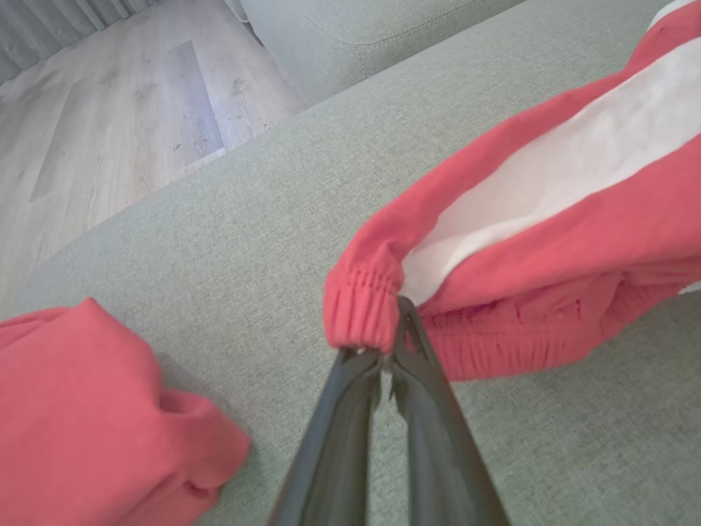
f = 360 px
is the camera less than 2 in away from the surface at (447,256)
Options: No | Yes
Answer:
No
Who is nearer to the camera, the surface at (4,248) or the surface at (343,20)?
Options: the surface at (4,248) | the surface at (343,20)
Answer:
the surface at (343,20)
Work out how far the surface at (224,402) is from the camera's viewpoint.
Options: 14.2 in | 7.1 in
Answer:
7.1 in
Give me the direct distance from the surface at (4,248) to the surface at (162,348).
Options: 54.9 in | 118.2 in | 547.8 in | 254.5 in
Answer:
54.9 in
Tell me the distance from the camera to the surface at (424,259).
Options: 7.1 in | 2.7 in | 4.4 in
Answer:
4.4 in
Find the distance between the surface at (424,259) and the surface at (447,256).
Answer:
0.3 in
